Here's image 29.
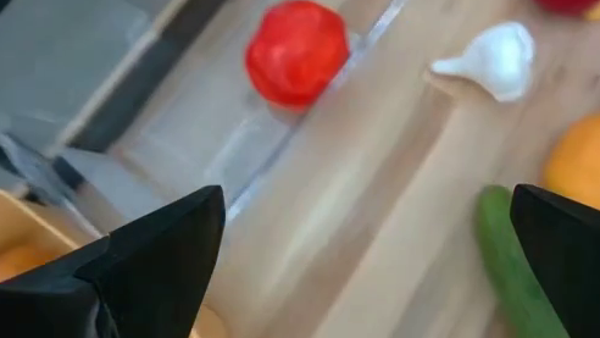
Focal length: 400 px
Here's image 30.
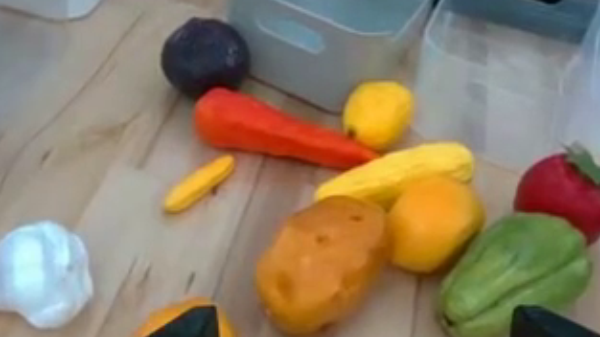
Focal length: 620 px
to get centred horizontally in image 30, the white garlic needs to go right.
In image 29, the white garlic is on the right.
